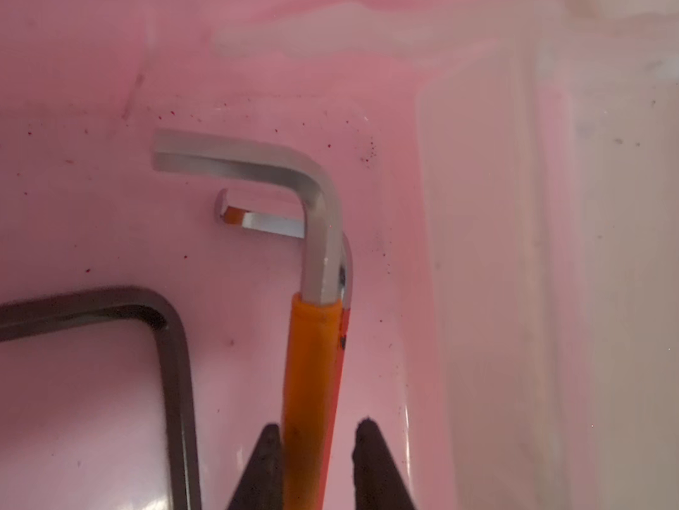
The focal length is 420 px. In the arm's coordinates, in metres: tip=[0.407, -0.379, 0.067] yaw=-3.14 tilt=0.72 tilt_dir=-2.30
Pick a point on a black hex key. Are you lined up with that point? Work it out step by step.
Black hex key: pixel (178, 428)
Where the gripper would land if lowered straight down: (311, 453)
Error right in the picture ≈ -0.019 m
Error up in the picture ≈ -0.007 m, ignoring height (the point only appears above the landing spot because of the viewpoint)
Picture right, in the arm's axes = (cos(yaw), sin(yaw)) = (cos(-3.14), sin(-3.14)) = (-1.000, -0.002)
Picture up, in the arm's axes = (-sin(yaw), cos(yaw)) = (0.002, -1.000)
Move = error right × picture right + error up × picture up = -0.019 × (-1.000, -0.002) + (-0.007) × (0.002, -1.000) = (0.019, 0.007) m
New position = tip + move = (0.407, -0.379) + (0.019, 0.007) = (0.426, -0.372) m
Length of the move = √(0.019² + 0.007²) = 0.02025 m
Lined up (within 0.02 m)? 0.02025 ≥ 0.02, so no
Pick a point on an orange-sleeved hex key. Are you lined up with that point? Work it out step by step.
Orange-sleeved hex key: pixel (309, 362)
Where the gripper would land if lowered straight down: (311, 453)
Error right in the picture ≈ -0.004 m
Error up in the picture ≈ 0.020 m
Picture right, in the arm's axes = (cos(yaw), sin(yaw)) = (cos(-3.14), sin(-3.14)) = (-1.000, -0.002)
Picture up, in the arm's axes = (-sin(yaw), cos(yaw)) = (0.002, -1.000)
Move = error right × picture right + error up × picture up = -0.004 × (-1.000, -0.002) + 0.020 × (0.002, -1.000) = (0.004, -0.020) m
New position = tip + move = (0.407, -0.379) + (0.004, -0.020) = (0.411, -0.399) m
Length of the move = √(0.004² + (-0.020)²) = 0.02040 m
Lined up (within 0.02 m)? 0.02040 ≥ 0.02, so no
